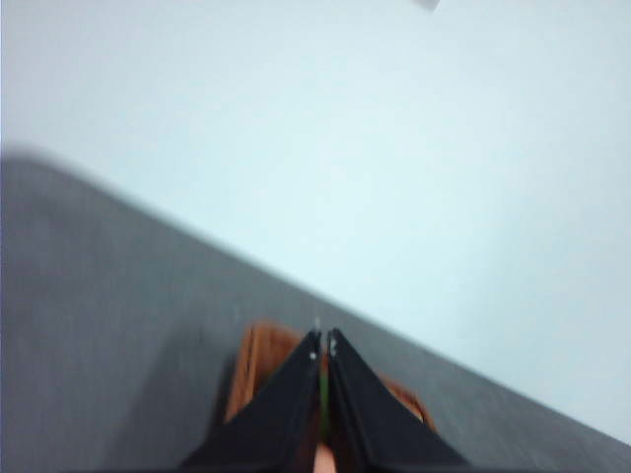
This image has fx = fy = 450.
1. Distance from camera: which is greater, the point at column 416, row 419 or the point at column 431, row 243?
the point at column 431, row 243
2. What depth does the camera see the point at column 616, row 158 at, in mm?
About 751 mm.
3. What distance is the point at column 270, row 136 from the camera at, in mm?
About 712 mm.
